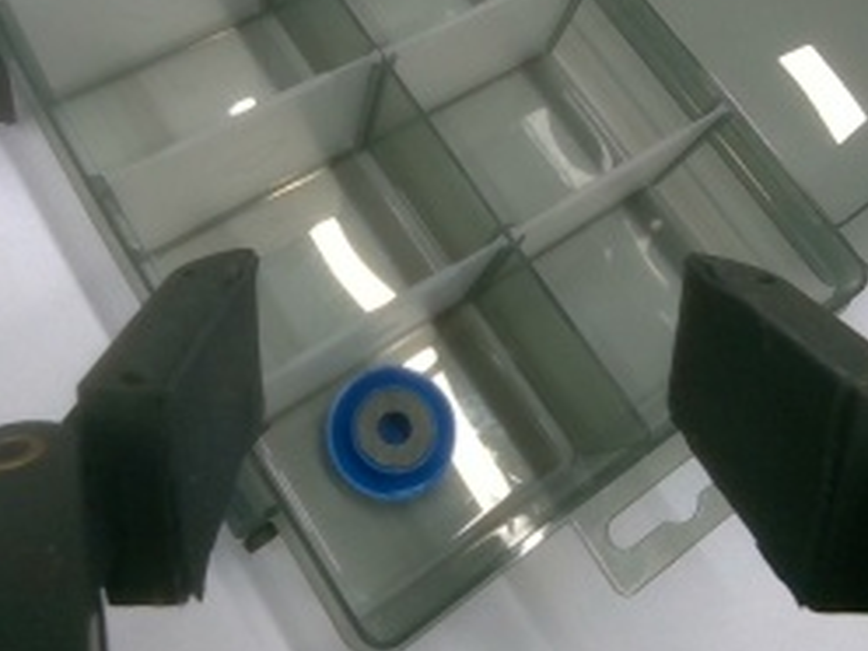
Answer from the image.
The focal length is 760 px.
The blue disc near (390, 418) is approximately 2.8 cm in width.
